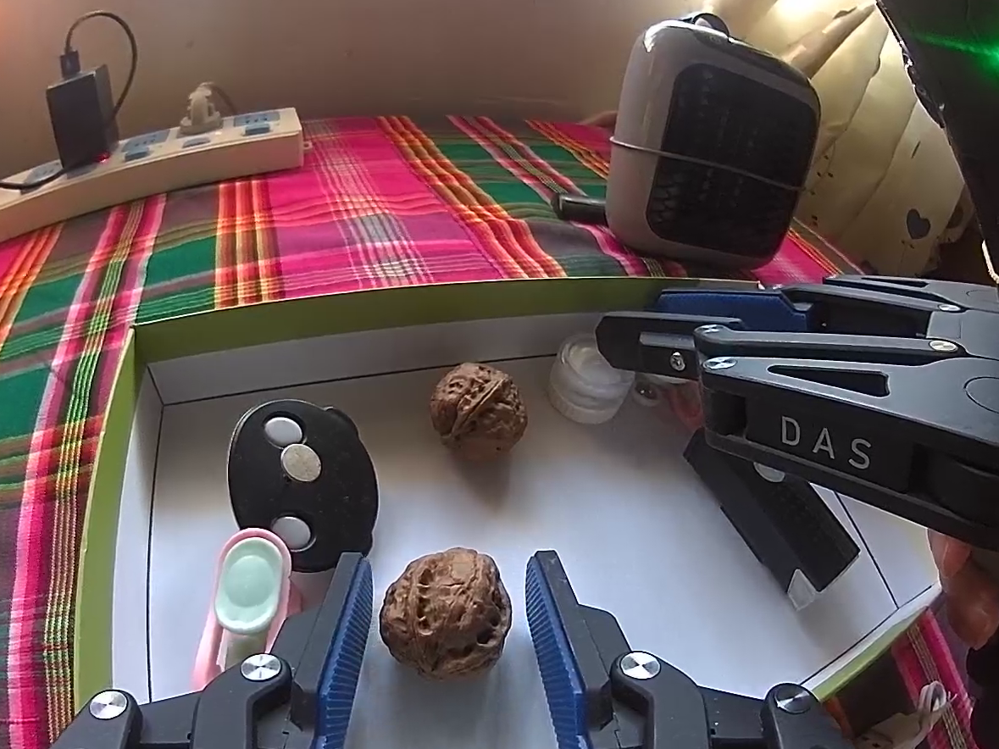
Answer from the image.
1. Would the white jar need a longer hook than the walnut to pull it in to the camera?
yes
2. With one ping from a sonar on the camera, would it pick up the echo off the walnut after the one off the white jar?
no
